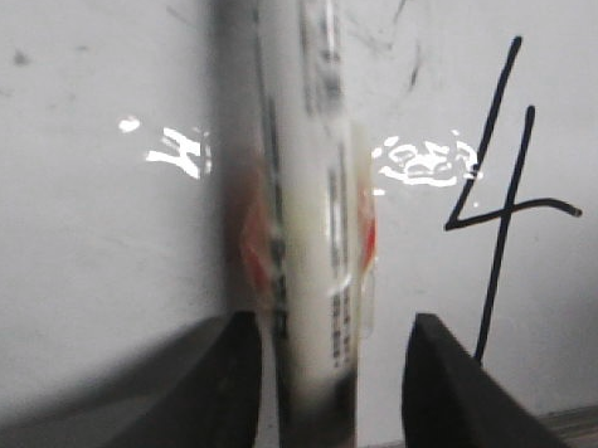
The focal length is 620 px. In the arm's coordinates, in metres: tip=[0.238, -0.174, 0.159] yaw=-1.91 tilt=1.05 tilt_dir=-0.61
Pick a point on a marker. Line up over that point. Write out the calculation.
Marker: at (314, 181)
Where the gripper would land: (335, 357)
Offset right in the image ≈ -0.017 m
Offset up in the image ≈ 0.019 m
Image right, in the arm's axes = (cos(yaw), sin(yaw)) = (cos(-1.91), sin(-1.91)) = (-0.333, -0.943)
Image up, in the arm's axes = (-sin(yaw), cos(yaw)) = (0.943, -0.333)
Move = offset right × image right + offset up × image up = -0.017 × (-0.333, -0.943) + 0.019 × (0.943, -0.333) = (0.024, 0.010) m
New position = tip + move = (0.238, -0.174) + (0.024, 0.010) = (0.262, -0.164) m
Distance to move = √(0.024² + 0.010²) = 0.026 m
Lined up before the move (within 0.02 m)? 0.026 ≥ 0.02, so no
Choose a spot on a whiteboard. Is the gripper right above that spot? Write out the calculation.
Whiteboard: at (98, 142)
Where the gripper would land: (335, 357)
Offset right in the image ≈ -0.050 m
Offset up in the image ≈ 0.029 m
Image right, in the arm's axes = (cos(yaw), sin(yaw)) = (cos(-1.91), sin(-1.91)) = (-0.333, -0.943)
Image up, in the arm's axes = (-sin(yaw), cos(yaw)) = (0.943, -0.333)
Move = offset right × image right + offset up × image up = -0.050 × (-0.333, -0.943) + 0.029 × (0.943, -0.333) = (0.044, 0.037) m
New position = tip + move = (0.238, -0.174) + (0.044, 0.037) = (0.282, -0.137) m
Distance to move = √(0.044² + 0.037²) = 0.057 m
Lined up (within 0.02 m)? 0.057 ≥ 0.02, so no
